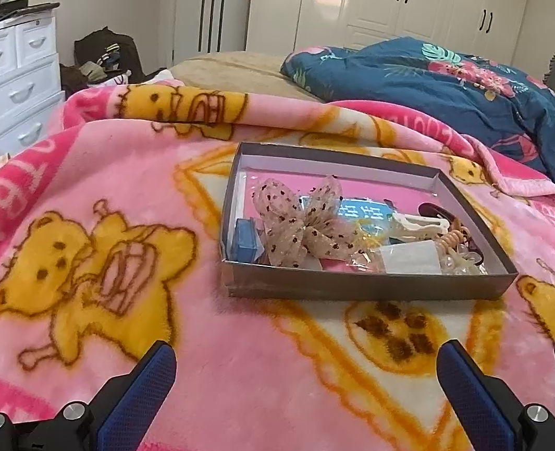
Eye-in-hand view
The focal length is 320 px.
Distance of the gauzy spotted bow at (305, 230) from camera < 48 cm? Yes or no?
yes
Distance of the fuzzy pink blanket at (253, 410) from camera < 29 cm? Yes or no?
yes
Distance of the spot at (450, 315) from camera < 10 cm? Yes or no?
no
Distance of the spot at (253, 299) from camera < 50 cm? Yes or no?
yes
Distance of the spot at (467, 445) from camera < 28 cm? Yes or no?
yes
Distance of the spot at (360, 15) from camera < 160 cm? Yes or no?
no
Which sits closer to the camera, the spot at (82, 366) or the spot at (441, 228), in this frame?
the spot at (82, 366)
